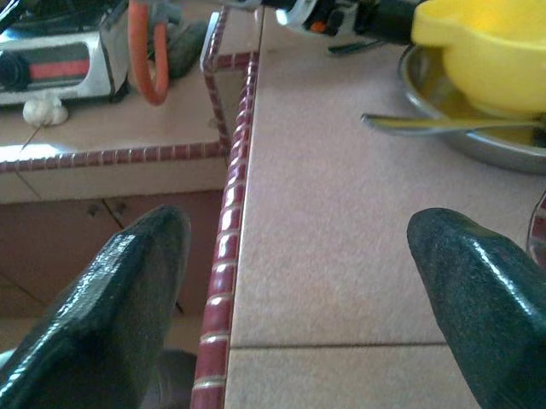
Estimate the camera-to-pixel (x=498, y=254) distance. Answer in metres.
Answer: 0.067
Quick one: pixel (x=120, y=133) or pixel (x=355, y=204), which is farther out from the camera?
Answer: pixel (x=120, y=133)
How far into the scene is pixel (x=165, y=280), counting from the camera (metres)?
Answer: 0.079
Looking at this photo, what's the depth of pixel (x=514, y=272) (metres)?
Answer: 0.063
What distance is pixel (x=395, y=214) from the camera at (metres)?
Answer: 0.191
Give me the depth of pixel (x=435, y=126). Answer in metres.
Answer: 0.178
